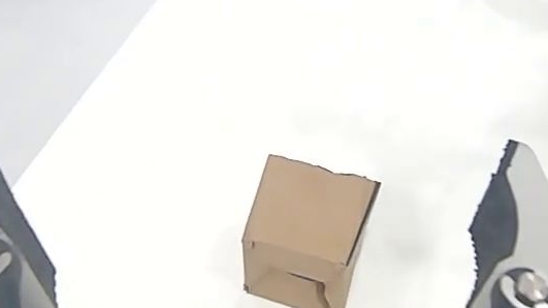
width across the carton (mm) = 75
real length of the carton (mm) = 111
depth reading for the carton (mm) = 329
